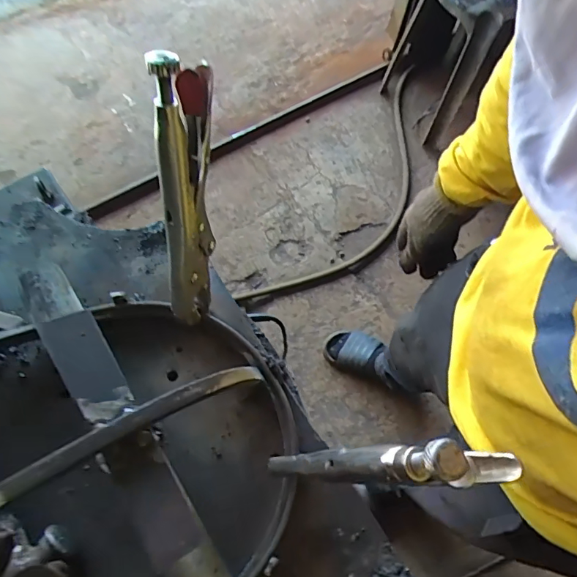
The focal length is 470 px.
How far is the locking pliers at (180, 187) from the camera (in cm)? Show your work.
Edge pixels: (167, 50), (198, 323)
Physical span across the line of sight: about 16.6 cm
Apparent span = sqrt((198 - 167)^2 + (323 - 50)^2) = 275 px
Distance = focal length * physical span / apparent span = 470 * 16.6 / 275 = 28.4 cm
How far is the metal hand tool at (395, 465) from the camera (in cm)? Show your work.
Edge pixels: (269, 458), (522, 470)
Physical span across the line of sight: about 11.9 cm
Apparent span = sqrt((522 - 269)^2 + (470 - 458)^2) = 253 px
Distance = focal length * physical span / apparent span = 470 * 11.9 / 253 = 22.1 cm
